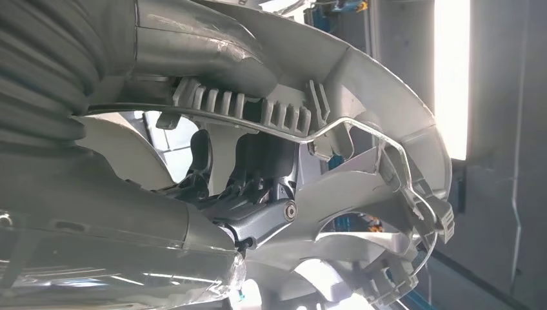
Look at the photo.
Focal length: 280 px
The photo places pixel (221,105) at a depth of 11.3 centimetres.
